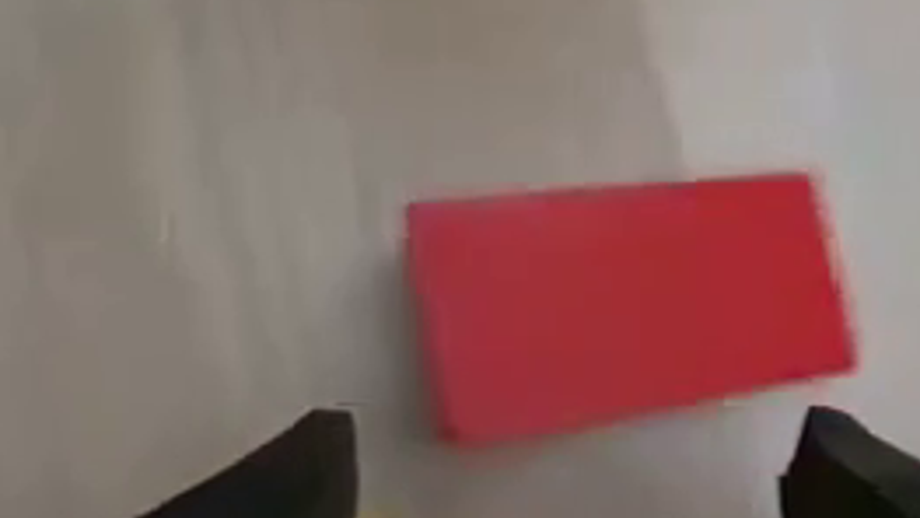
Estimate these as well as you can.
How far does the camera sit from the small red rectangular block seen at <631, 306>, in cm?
The camera is 14.4 centimeters from the small red rectangular block seen at <631, 306>.

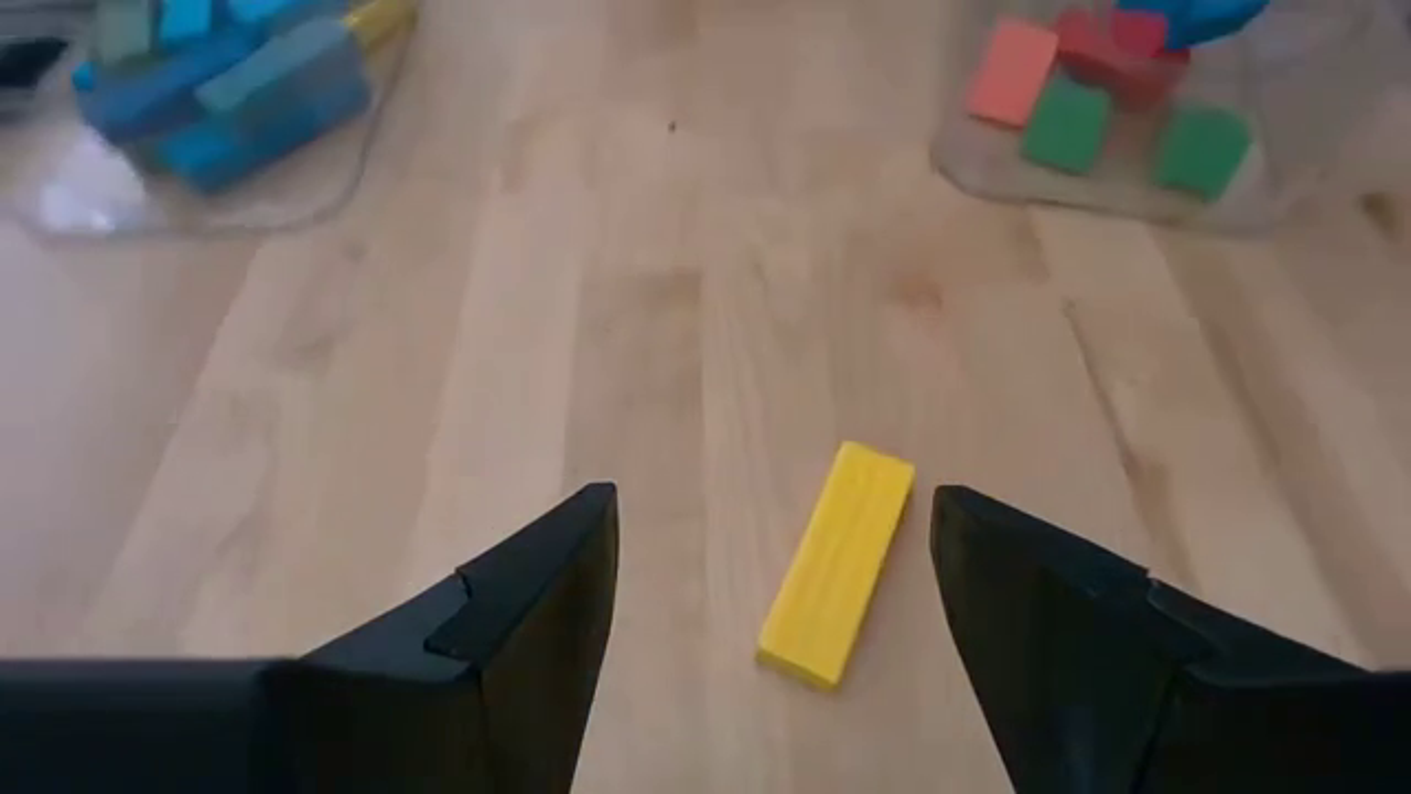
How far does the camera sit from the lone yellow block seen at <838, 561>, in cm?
The camera is 20.8 centimeters from the lone yellow block seen at <838, 561>.

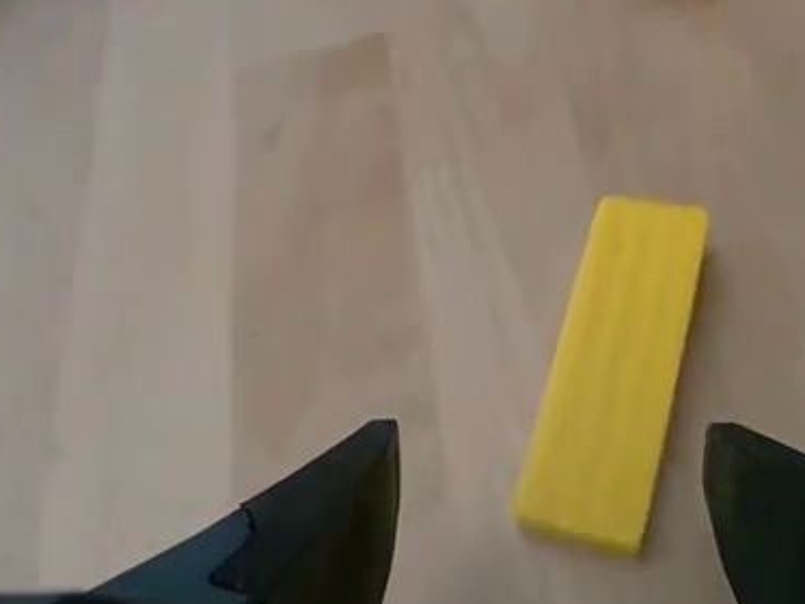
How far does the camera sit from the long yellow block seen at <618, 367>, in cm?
The camera is 13.5 centimeters from the long yellow block seen at <618, 367>.

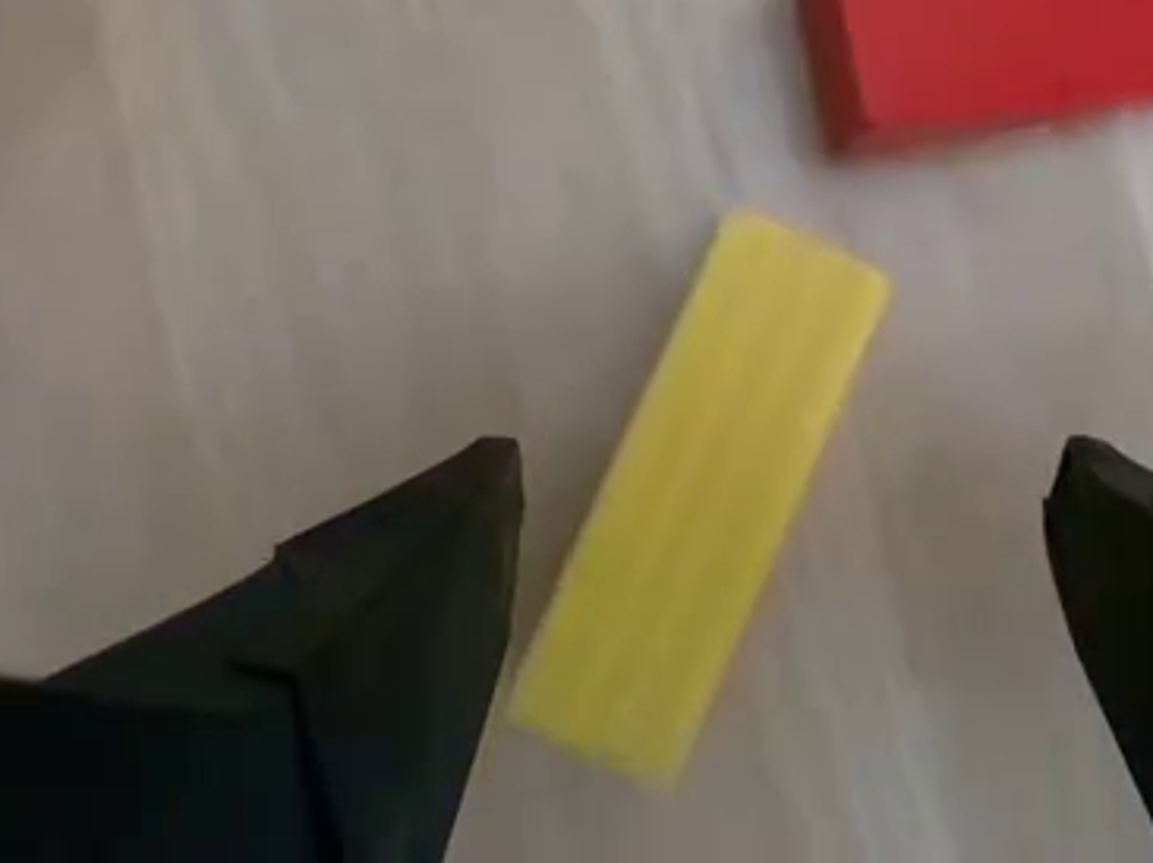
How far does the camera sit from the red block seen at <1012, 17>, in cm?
The camera is 13.4 centimeters from the red block seen at <1012, 17>.

